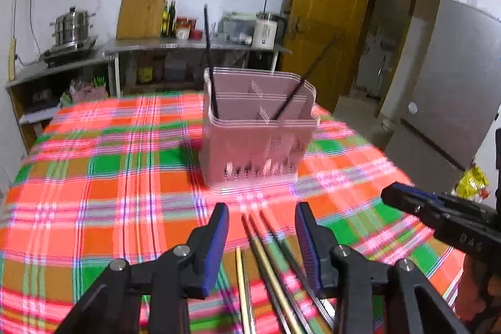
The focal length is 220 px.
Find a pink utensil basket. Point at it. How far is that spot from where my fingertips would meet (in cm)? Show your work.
Where the fingertips would meet: pixel (260, 209), depth: about 13.1 cm
Pink utensil basket: pixel (248, 149), depth: about 27.3 cm
Forward = object depth - fingertip depth = 27.3 - 13.1 = 14.2 cm
Right of the fingertips: about -1.4 cm
Down from the fingertips: about -3.8 cm
Distance = sqrt(forward^2 + right^2 + down^2) = sqrt(14.2^2 + (-1.4)^2 + (-3.8)^2) = 14.8 cm
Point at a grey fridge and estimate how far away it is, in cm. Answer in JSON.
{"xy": [417, 142], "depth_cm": 95.2}
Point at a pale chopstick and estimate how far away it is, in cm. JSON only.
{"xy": [238, 253], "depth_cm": 22.5}
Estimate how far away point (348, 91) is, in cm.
326.2
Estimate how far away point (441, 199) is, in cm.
16.0
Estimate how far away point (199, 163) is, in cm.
33.0
